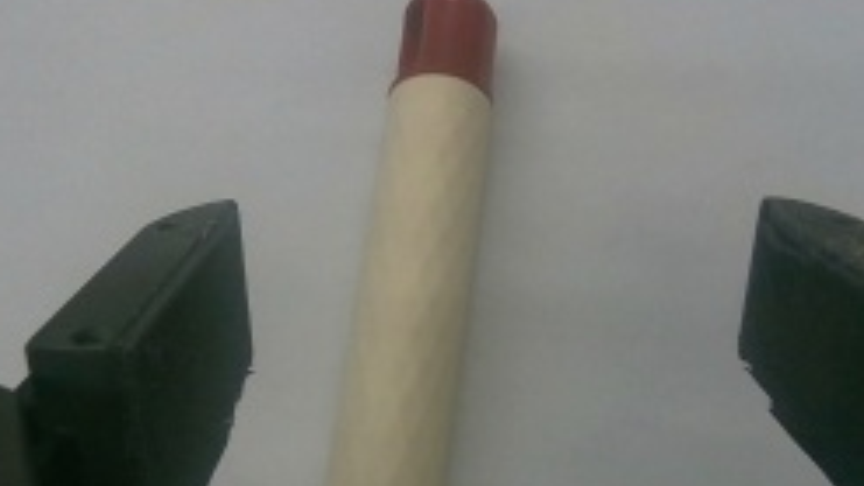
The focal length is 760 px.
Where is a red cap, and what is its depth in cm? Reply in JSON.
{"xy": [445, 47], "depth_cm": 16.6}
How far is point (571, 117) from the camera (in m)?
0.179
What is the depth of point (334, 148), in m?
0.185
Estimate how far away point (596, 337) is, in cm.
15.2
